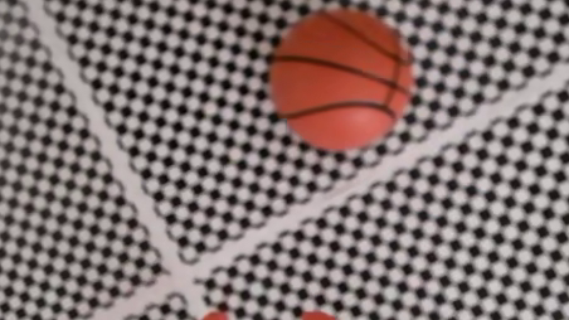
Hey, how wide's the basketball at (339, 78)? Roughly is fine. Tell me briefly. About 58 mm.
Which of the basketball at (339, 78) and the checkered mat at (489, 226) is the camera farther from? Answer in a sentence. That would be the checkered mat.
